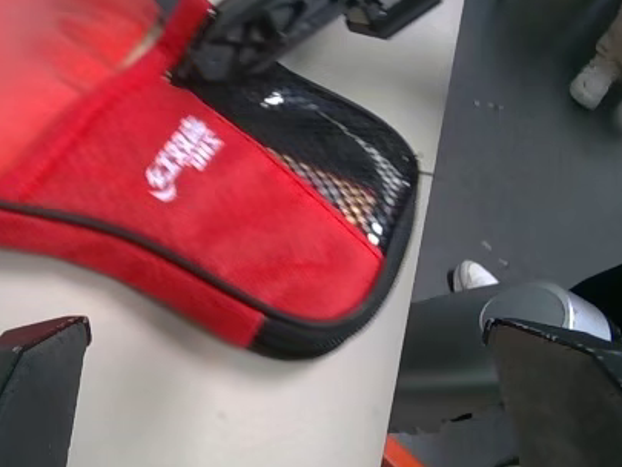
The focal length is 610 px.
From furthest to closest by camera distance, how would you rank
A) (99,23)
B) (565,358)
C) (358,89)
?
(358,89) > (99,23) > (565,358)

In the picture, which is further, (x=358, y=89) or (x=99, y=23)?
(x=358, y=89)

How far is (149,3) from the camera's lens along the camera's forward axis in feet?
0.810

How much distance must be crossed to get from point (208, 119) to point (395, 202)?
0.075 metres

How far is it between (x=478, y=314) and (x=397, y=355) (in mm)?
208

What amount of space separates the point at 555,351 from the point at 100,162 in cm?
14.6

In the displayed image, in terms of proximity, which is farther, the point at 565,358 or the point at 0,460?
the point at 565,358

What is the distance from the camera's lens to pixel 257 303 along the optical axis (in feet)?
0.596

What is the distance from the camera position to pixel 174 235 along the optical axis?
0.184 metres

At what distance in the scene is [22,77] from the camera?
20.1 centimetres

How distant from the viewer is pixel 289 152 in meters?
0.223

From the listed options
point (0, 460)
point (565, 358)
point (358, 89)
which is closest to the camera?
point (0, 460)

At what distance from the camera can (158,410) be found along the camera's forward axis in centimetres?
17.4

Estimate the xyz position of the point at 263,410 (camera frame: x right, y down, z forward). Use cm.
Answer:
(-1.5, 5.6, 18.8)

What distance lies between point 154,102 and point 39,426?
157mm

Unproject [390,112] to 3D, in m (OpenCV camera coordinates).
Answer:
(0.037, -0.056, 0.297)

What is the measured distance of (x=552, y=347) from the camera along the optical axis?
0.090m

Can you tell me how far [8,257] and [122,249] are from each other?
3.6 cm

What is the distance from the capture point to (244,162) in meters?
0.211

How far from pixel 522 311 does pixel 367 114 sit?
198 millimetres

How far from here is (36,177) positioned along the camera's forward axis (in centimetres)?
17.4

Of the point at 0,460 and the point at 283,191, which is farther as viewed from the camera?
the point at 283,191

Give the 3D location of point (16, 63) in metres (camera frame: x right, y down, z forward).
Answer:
(-0.101, -0.059, 0.203)
